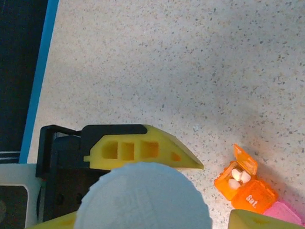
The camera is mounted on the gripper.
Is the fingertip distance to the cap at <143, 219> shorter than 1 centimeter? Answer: no
